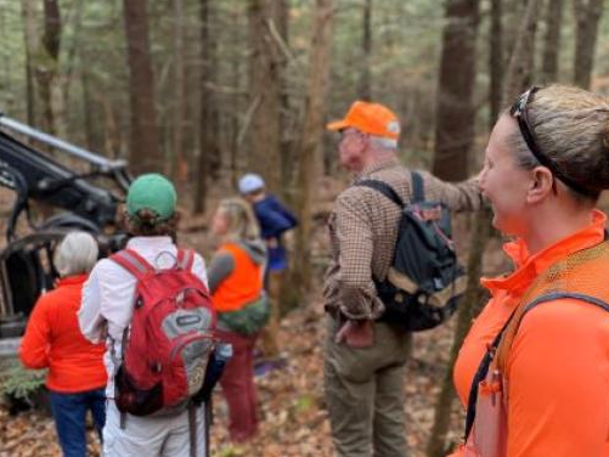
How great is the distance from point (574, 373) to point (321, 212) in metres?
16.4

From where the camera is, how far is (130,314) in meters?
3.39

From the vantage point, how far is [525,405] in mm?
1482

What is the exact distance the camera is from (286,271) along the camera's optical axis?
1059 cm

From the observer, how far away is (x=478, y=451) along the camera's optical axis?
5.73 ft

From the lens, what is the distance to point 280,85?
8.76 metres

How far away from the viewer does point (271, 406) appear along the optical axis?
7.60 metres

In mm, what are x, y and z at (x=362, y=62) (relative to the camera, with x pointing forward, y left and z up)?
(20191, -1800, 5137)

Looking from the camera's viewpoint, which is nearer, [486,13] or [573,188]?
[573,188]

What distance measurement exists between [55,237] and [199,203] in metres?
14.6

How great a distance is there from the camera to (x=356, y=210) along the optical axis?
12.2 ft

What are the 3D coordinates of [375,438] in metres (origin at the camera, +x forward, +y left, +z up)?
(4.54, -0.49, -1.46)

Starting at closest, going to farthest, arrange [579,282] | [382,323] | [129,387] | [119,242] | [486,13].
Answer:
1. [579,282]
2. [129,387]
3. [382,323]
4. [119,242]
5. [486,13]

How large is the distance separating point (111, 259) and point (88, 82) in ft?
84.1

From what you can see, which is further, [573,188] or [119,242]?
[119,242]

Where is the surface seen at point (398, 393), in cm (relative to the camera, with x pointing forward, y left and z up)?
(439, -63, -111)

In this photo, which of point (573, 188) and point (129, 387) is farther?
point (129, 387)

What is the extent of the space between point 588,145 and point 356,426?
9.95 feet

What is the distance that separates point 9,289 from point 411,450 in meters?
4.08

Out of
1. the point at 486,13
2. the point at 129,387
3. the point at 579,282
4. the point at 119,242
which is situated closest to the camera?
the point at 579,282

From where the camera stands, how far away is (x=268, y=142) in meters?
8.88

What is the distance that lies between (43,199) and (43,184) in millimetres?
183

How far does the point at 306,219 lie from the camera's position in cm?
924
